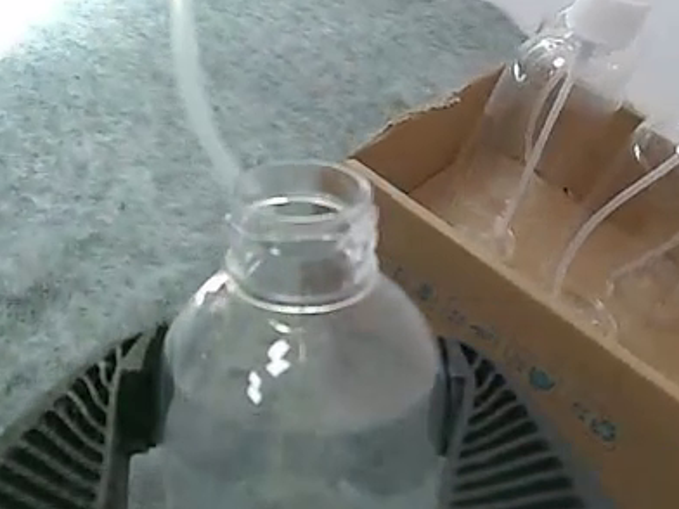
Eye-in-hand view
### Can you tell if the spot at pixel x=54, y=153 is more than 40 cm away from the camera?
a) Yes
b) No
b)

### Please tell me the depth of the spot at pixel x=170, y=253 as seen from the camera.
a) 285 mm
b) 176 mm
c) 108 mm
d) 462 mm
a)

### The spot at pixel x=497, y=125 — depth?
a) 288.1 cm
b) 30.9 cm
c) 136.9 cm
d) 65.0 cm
b)

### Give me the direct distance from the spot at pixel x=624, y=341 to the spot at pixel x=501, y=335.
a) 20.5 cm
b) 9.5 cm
b)

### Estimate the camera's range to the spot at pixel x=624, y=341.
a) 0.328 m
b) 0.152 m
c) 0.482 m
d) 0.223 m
a)

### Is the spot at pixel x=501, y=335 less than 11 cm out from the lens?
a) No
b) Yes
a)

